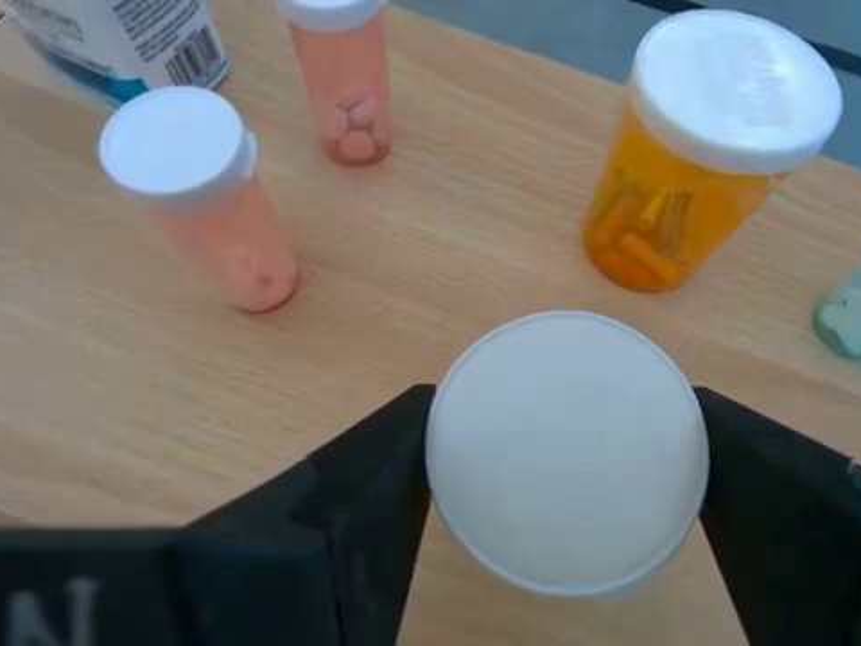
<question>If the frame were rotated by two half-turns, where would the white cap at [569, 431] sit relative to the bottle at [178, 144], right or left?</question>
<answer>Right</answer>
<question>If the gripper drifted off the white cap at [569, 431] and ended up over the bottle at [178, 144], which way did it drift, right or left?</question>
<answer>Left</answer>
